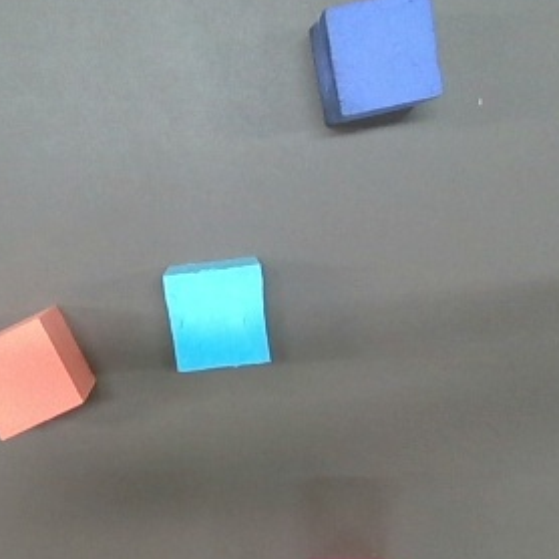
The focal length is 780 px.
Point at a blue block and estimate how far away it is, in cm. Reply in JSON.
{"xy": [214, 314], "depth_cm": 47.4}
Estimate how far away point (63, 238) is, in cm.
52.2
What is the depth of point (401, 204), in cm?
51.5
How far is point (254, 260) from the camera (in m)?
0.522
